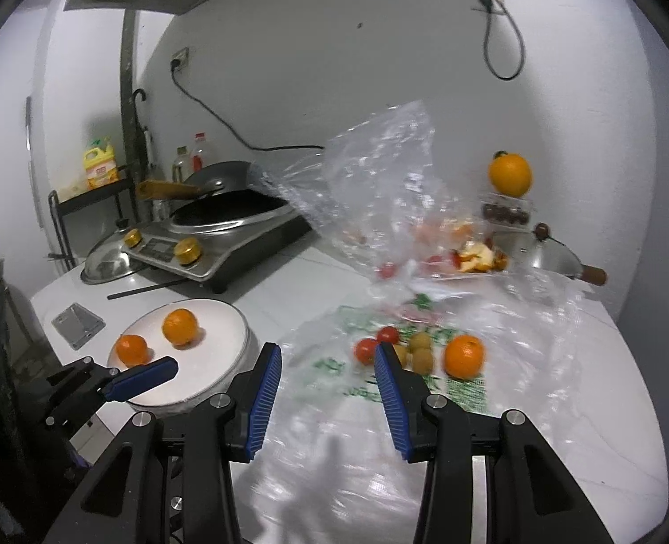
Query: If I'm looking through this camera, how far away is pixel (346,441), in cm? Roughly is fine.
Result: 19cm
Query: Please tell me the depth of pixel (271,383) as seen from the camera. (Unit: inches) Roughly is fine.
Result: 4in
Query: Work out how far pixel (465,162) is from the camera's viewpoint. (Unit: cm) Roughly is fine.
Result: 56cm
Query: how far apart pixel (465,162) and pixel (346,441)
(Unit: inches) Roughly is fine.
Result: 24in
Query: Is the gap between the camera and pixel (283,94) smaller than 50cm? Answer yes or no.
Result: No
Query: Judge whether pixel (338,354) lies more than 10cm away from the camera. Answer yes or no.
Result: Yes
